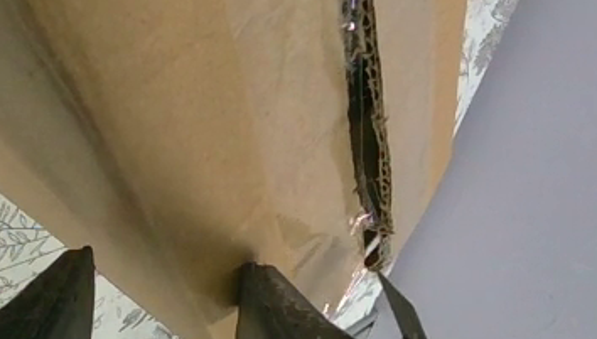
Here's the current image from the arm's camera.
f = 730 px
Query: nearer the camera? pixel (319, 71) or pixel (537, 122)
Result: Pixel (319, 71), I think.
Query: Is pixel (328, 162) less than 30 centimeters out from the lens? Reply YES or NO.
Result: YES
Query: Pixel (500, 230) vs pixel (182, 309), which is nearer the lens?
Result: Pixel (182, 309) is in front.
Query: Which sits in front relative to the camera, pixel (548, 220) or pixel (95, 22)?
Result: Pixel (95, 22) sits closer.
